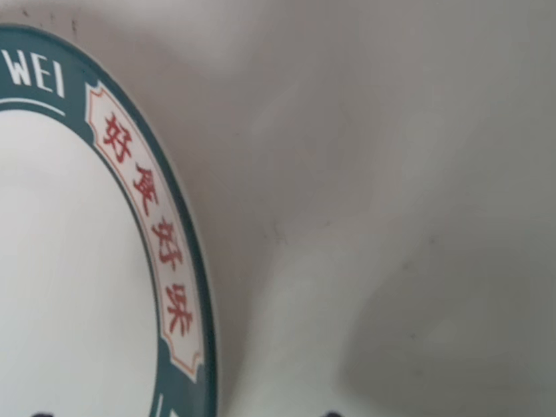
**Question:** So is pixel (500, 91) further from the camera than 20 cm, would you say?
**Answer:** no

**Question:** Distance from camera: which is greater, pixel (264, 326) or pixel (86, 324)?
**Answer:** pixel (86, 324)

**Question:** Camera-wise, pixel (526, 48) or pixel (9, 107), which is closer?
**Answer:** pixel (526, 48)

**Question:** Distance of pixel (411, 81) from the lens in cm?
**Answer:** 10.4

